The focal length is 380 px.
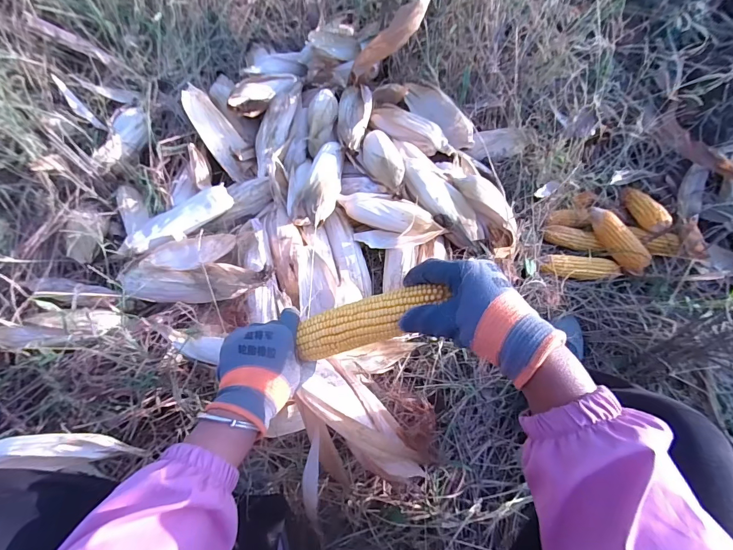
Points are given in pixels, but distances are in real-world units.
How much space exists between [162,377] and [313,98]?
670mm

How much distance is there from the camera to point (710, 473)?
0.983ft

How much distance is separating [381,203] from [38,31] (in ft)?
2.854

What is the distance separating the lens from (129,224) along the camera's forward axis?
79.5 centimetres

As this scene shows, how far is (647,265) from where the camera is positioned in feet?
2.520

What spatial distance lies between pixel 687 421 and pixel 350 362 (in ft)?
1.175

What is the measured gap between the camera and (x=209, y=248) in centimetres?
67.4

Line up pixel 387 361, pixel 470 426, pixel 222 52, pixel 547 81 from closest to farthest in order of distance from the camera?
1. pixel 387 361
2. pixel 470 426
3. pixel 547 81
4. pixel 222 52

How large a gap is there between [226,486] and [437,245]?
0.560 metres

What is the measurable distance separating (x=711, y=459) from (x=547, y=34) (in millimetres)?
870

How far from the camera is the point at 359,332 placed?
0.392 metres

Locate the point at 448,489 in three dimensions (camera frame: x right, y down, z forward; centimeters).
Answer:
(13.4, 35.0, 61.9)

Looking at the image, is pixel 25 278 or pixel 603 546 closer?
pixel 603 546

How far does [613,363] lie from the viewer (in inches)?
28.27

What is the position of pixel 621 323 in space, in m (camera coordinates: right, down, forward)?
(0.499, 0.096, 0.744)

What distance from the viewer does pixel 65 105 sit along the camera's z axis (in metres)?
0.868

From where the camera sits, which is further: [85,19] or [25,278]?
[85,19]

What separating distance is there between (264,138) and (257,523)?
71.0 centimetres

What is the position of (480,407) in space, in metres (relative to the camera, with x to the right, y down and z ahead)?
(0.209, 0.241, 0.692)

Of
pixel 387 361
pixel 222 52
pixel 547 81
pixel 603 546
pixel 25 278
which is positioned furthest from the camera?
pixel 222 52

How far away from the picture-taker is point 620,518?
246 mm

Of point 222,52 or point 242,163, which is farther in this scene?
point 222,52

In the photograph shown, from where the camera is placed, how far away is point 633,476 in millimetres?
243
